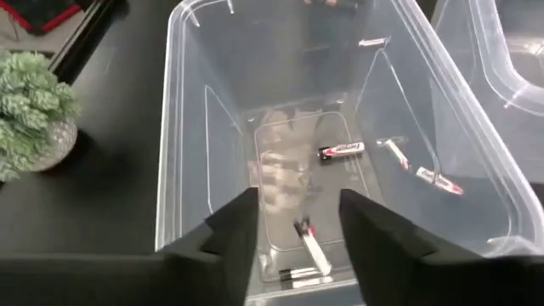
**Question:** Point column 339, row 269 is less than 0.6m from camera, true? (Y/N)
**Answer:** Y.

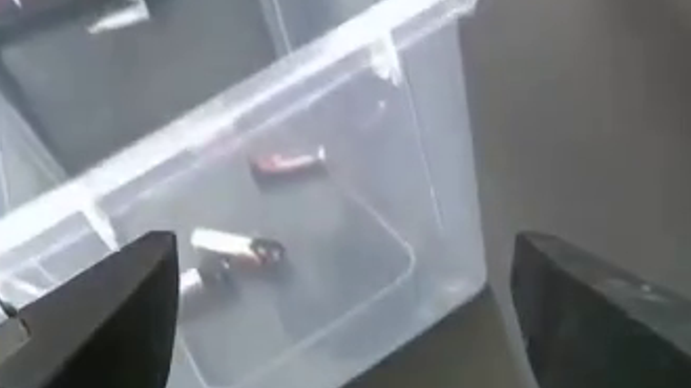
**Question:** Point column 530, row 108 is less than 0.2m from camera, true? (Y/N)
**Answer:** N.

